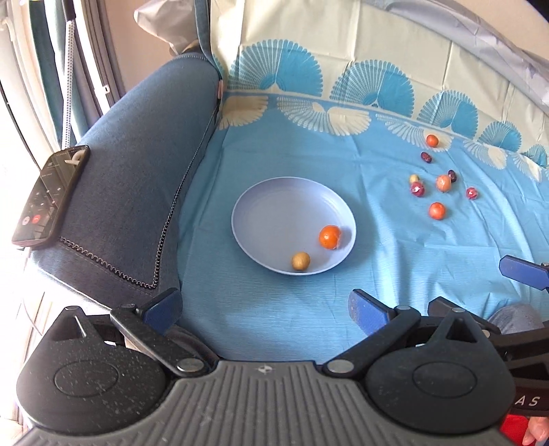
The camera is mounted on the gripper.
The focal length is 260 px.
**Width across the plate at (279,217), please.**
Somewhere near 19.8 centimetres.

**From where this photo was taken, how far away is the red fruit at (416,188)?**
About 46.9 centimetres.

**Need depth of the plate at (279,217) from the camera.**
Roughly 42.6 centimetres.

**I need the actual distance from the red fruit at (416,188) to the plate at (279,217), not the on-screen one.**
I'd say 30.5 centimetres.

